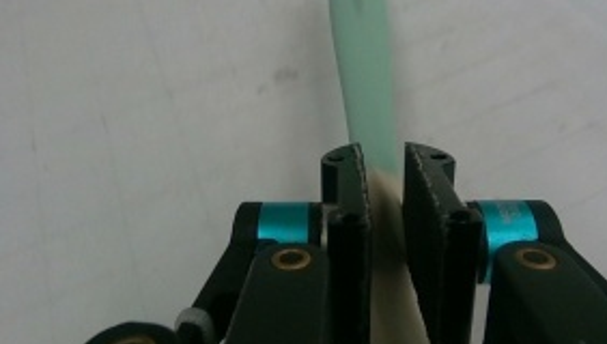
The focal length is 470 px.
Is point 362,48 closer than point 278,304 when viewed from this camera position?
No

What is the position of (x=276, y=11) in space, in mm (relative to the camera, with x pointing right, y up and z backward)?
(-11, 67, -196)

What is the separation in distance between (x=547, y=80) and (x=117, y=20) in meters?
0.18

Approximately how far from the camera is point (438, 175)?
0.09 meters

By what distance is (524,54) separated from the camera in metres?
0.17

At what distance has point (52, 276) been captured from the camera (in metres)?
0.14

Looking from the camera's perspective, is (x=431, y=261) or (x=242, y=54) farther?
(x=242, y=54)

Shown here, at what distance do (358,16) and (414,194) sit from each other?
7.7 centimetres

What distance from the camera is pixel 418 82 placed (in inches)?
6.50

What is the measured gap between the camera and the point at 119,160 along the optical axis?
0.16m

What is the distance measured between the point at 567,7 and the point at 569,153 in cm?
7.3

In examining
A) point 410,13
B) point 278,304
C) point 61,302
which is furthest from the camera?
point 410,13

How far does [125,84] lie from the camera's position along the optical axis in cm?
18.3

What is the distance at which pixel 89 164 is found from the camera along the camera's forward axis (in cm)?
16.4

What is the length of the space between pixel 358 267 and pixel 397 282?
1.32 inches

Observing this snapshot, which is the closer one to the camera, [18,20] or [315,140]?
[315,140]

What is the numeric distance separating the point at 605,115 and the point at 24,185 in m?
0.19

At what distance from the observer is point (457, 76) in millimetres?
164

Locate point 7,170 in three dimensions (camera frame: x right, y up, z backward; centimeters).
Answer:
(-10.1, 0.0, -16.7)

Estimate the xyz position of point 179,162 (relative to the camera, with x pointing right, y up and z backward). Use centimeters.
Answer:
(-4.1, 0.3, -15.9)

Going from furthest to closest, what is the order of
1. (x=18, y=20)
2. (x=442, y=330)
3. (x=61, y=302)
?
(x=18, y=20)
(x=61, y=302)
(x=442, y=330)

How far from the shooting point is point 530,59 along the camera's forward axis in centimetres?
16.5

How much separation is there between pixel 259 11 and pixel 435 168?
0.436 feet
